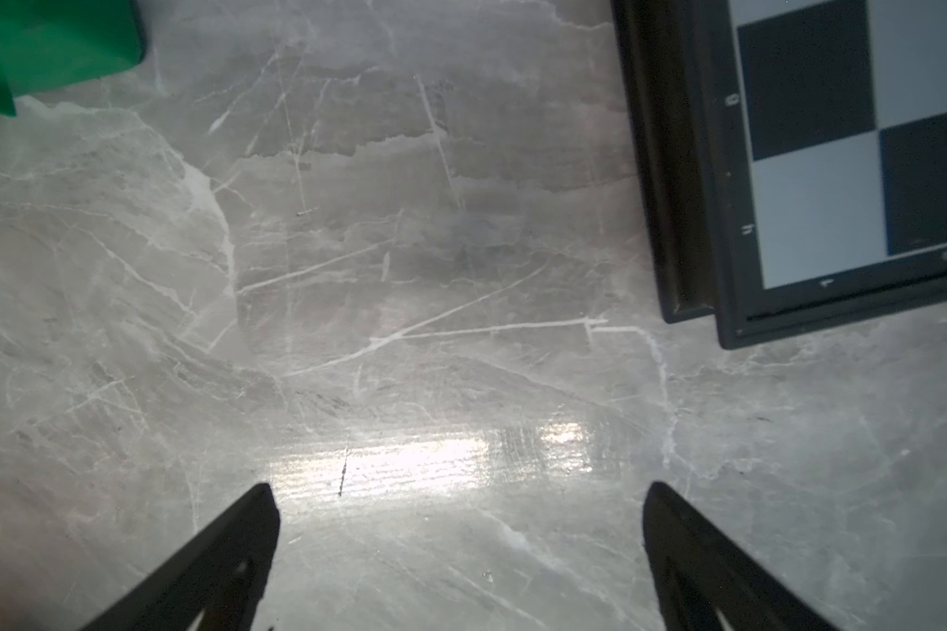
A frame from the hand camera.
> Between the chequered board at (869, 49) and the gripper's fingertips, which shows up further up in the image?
the chequered board at (869, 49)
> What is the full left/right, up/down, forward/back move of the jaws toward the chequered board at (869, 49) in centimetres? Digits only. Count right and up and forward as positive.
11.4, 9.8, 6.0
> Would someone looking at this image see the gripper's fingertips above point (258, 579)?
yes
